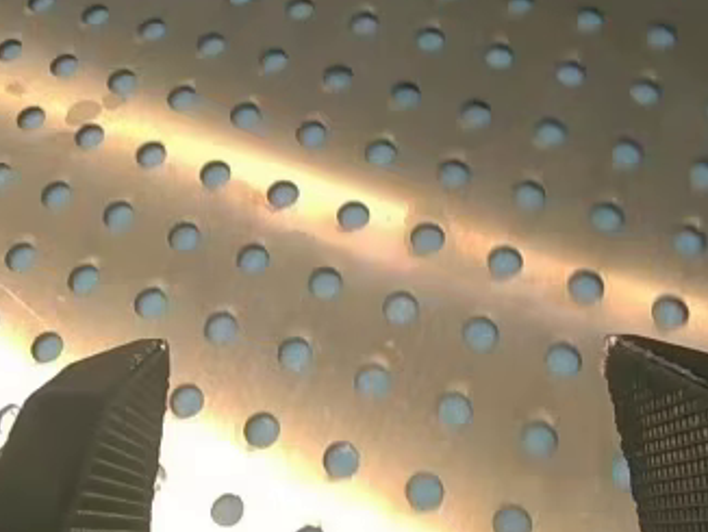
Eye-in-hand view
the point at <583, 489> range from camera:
18 cm.
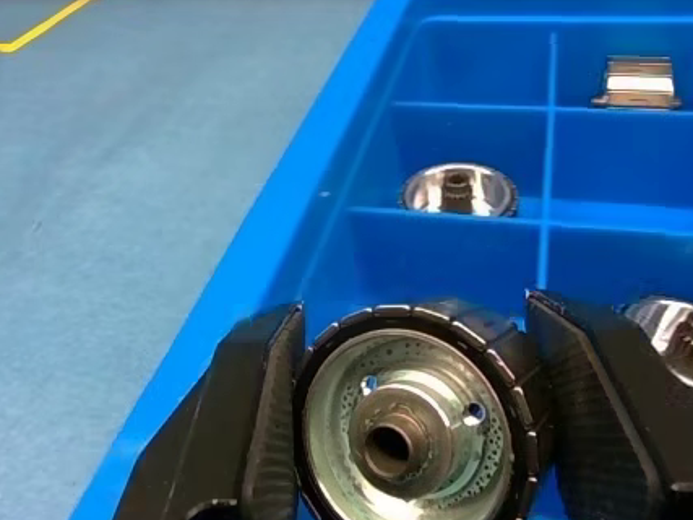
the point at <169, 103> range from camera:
37 cm.
